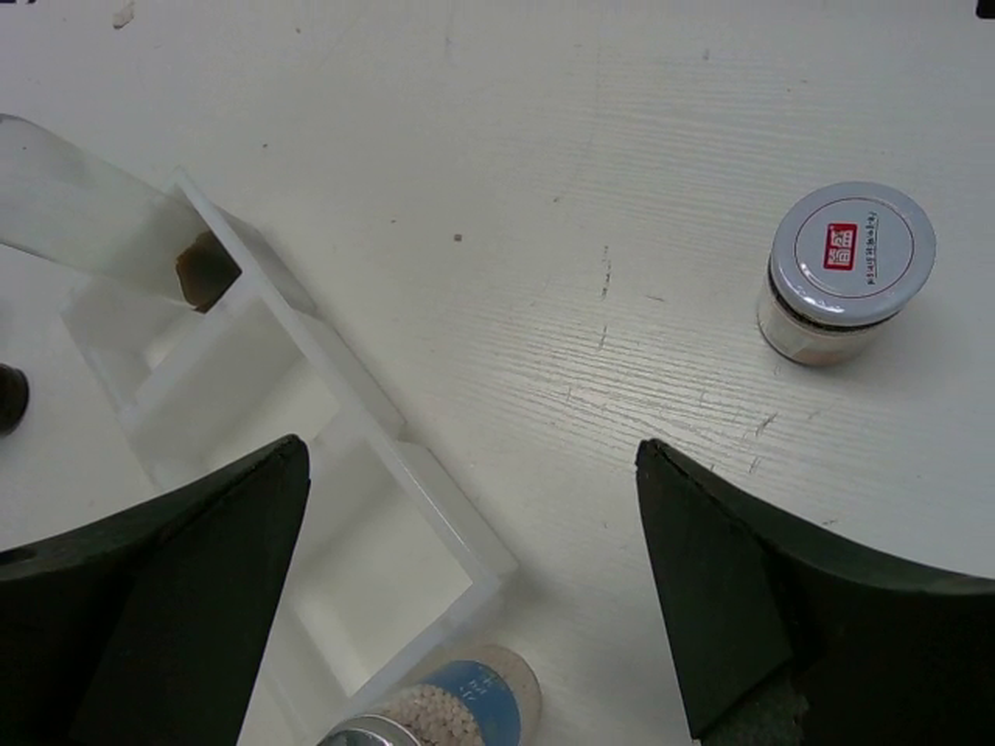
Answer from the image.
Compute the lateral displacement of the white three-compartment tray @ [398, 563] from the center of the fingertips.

Estimate: 59 mm to the left.

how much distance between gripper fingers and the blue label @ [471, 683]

It measures 203 mm.

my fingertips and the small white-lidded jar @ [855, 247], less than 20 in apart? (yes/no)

Yes

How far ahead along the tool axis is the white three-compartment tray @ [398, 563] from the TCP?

77 mm.

